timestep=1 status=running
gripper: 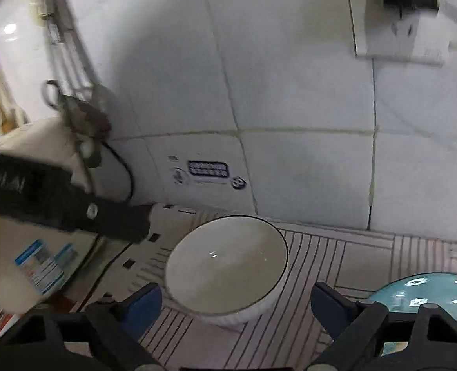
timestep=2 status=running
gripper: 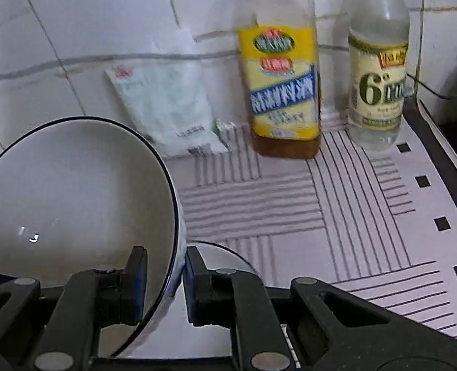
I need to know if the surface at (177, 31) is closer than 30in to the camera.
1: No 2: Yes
2
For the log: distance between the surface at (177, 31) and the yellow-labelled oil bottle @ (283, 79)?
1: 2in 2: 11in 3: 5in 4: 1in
3
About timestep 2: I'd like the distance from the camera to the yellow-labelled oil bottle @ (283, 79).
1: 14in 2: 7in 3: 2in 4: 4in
1
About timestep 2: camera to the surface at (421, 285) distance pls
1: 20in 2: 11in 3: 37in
2
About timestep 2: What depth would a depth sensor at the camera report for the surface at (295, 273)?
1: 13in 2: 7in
1
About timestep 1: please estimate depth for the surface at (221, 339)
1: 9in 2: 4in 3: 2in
1
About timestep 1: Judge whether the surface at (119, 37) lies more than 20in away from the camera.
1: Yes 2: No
2
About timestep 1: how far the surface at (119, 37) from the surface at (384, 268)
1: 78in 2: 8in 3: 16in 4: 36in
3
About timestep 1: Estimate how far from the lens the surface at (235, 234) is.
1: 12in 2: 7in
1
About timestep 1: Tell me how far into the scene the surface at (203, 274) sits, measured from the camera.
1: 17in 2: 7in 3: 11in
3
